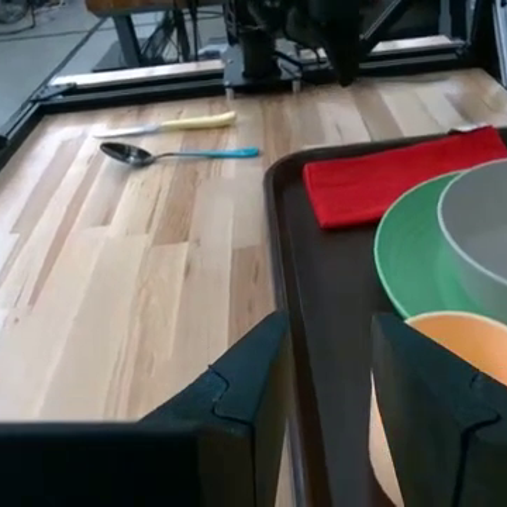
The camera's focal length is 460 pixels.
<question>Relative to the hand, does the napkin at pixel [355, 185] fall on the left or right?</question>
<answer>right</answer>
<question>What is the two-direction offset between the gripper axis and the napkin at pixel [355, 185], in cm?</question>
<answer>5.6 cm to the right / 4.2 cm down</answer>
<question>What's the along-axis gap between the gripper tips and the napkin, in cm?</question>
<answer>about 40.2 cm</answer>
